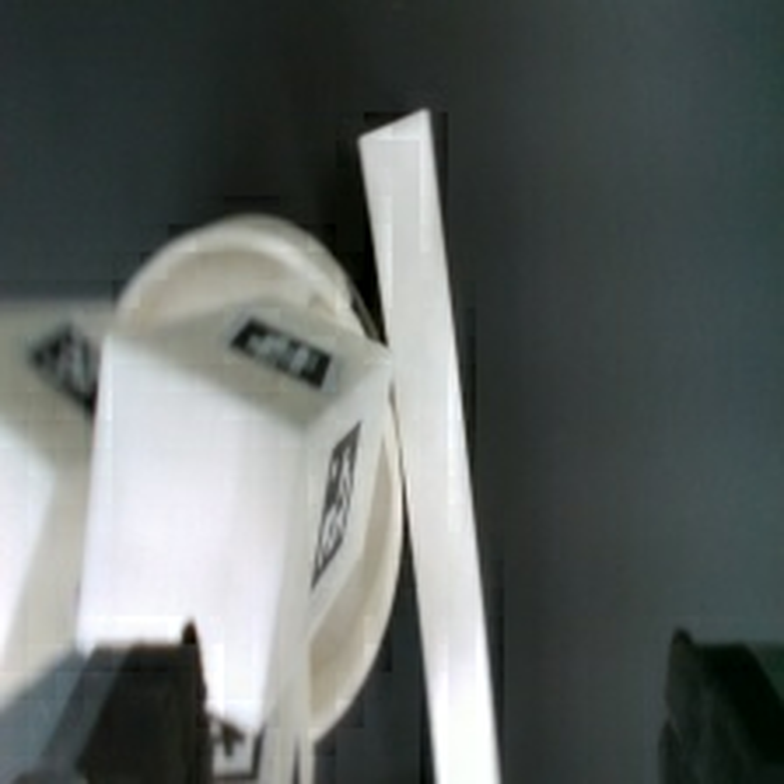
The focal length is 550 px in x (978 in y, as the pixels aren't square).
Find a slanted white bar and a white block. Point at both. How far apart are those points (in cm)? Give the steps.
Slanted white bar: pixel (397, 166), depth ≈ 16.3 cm
White block: pixel (239, 446), depth ≈ 9.9 cm
Gap in the image plane ≈ 5.1 cm
Depth gap = 16.3 - 9.9 = 6.4 cm
Distance = √(gap in the image plane² + depth gap²) = √(5.1² + 6.4²) = 8.2 cm
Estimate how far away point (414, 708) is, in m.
0.219
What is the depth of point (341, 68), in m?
0.188
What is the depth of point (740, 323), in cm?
20.7
